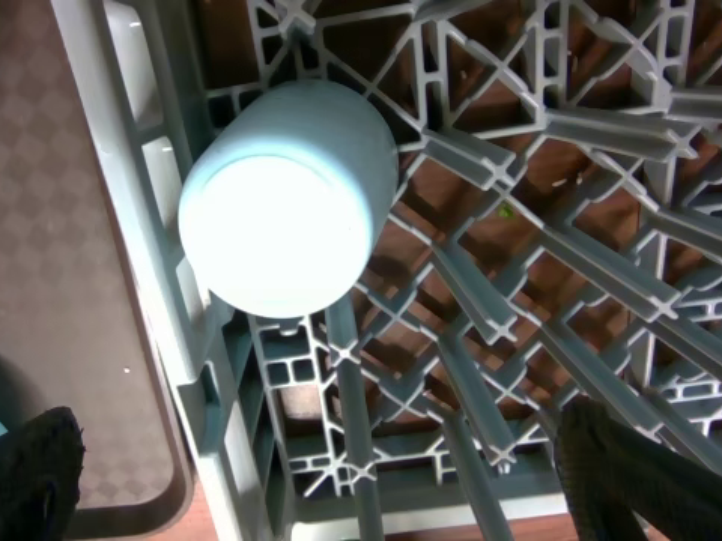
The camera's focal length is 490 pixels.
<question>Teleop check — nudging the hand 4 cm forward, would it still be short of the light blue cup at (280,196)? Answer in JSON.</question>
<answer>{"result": true}</answer>
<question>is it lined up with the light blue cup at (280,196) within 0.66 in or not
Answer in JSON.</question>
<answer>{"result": false}</answer>
